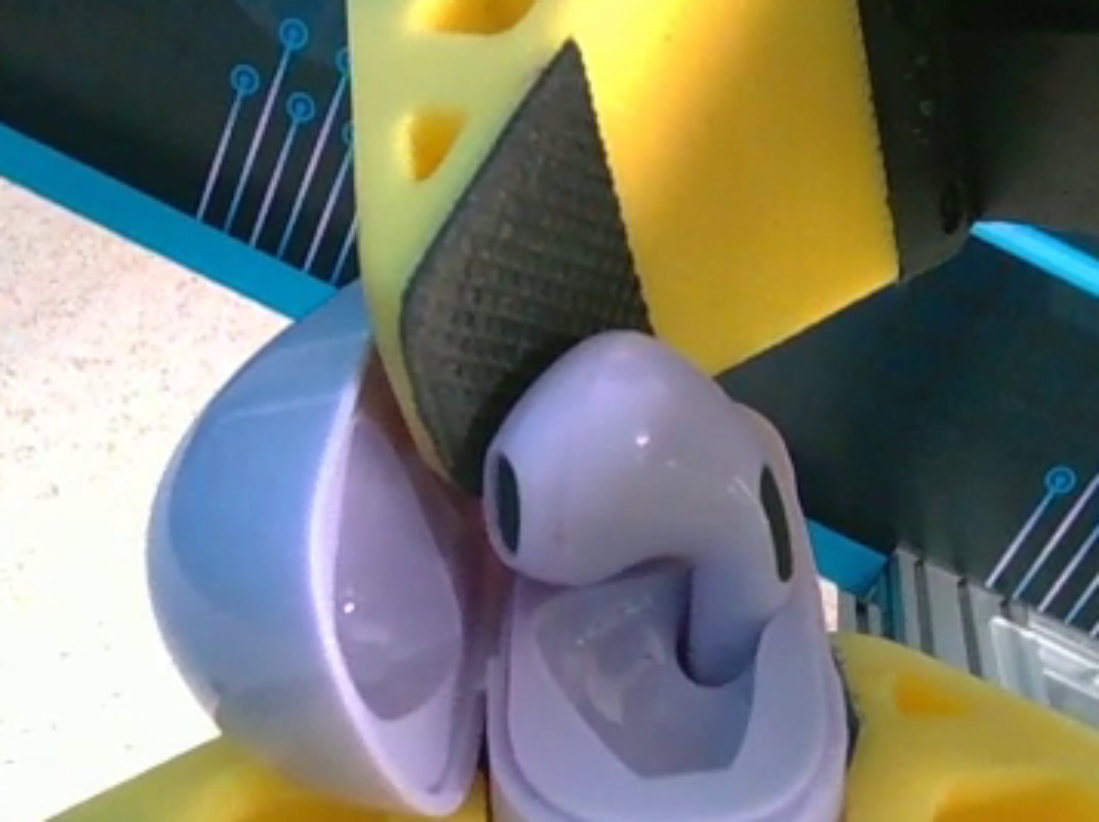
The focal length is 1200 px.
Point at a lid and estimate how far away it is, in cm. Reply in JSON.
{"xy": [324, 580], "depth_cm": 6.0}
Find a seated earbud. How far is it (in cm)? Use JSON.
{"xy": [626, 460], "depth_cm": 6.9}
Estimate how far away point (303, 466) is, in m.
0.064
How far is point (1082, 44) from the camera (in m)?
0.118
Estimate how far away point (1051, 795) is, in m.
0.067
